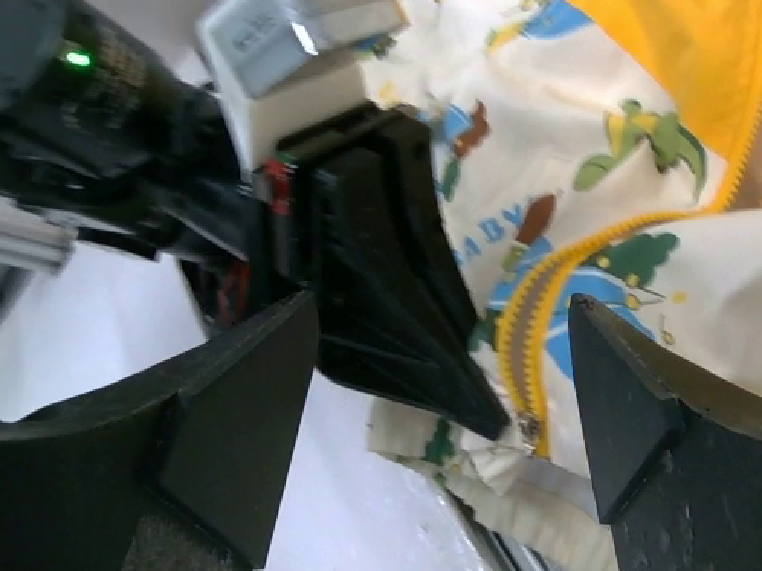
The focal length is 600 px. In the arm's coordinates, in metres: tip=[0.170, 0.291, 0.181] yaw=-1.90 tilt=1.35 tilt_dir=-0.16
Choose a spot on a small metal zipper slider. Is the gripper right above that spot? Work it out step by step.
Small metal zipper slider: at (530, 432)
Going straight down, the gripper lands at: (663, 392)
Gap right in the picture ≈ -0.029 m
Gap up in the picture ≈ -0.021 m
Picture right, in the arm's axes = (cos(yaw), sin(yaw)) = (cos(-1.90), sin(-1.90)) = (-0.323, -0.946)
Picture up, in the arm's axes = (-sin(yaw), cos(yaw)) = (0.946, -0.323)
Move = gap right * picture right + gap up * picture up = -0.029 * (-0.323, -0.946) + (-0.021) * (0.946, -0.323) = (-0.010, 0.034) m
Target = tip + move = (0.170, 0.291) + (-0.010, 0.034) = (0.160, 0.325) m
Length of the move = sqrt((-0.010)^2 + 0.034^2) = 0.035 m
Lined up (within 0.02 m)? 0.035 >= 0.02, so no
